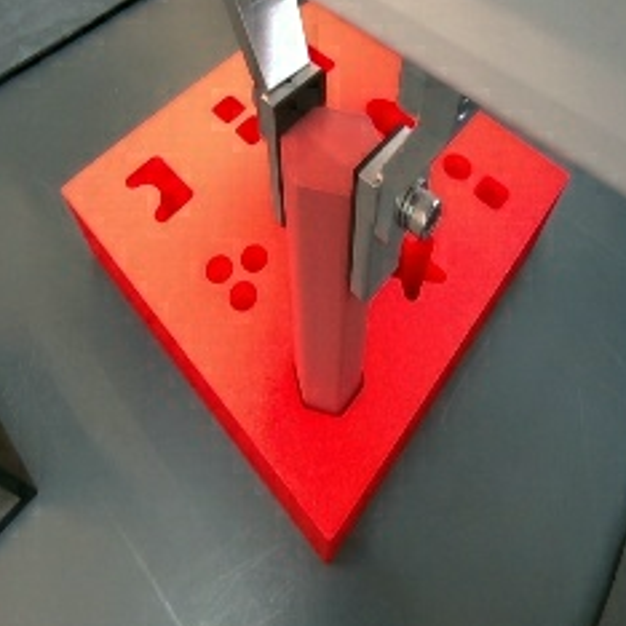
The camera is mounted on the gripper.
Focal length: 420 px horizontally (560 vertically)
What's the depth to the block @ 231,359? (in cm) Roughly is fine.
Maybe 21 centimeters.

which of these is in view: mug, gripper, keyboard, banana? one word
gripper

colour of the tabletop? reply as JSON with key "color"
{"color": "grey"}

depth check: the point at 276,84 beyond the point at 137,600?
No.

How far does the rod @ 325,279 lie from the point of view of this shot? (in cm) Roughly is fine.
About 15 centimeters from the camera.

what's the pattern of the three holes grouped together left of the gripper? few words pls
triangular cluster of round holes

